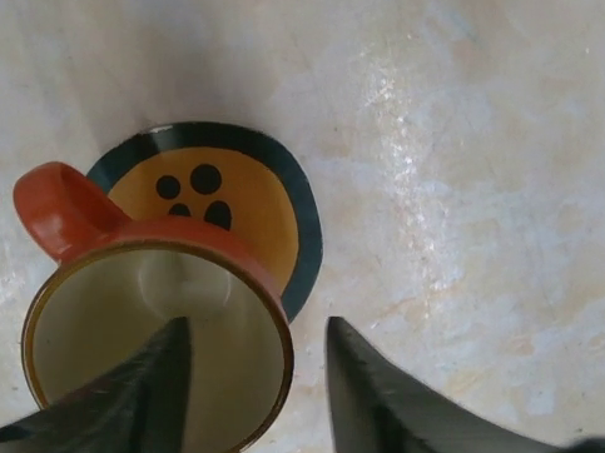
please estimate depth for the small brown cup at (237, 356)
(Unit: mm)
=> 151 mm
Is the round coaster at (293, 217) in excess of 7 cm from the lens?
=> yes
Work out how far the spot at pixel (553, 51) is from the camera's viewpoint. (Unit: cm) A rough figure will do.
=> 17 cm
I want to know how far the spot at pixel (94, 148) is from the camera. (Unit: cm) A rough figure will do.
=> 17 cm
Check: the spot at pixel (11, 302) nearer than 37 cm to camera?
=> yes
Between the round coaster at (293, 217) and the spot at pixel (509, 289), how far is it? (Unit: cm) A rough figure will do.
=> 8 cm
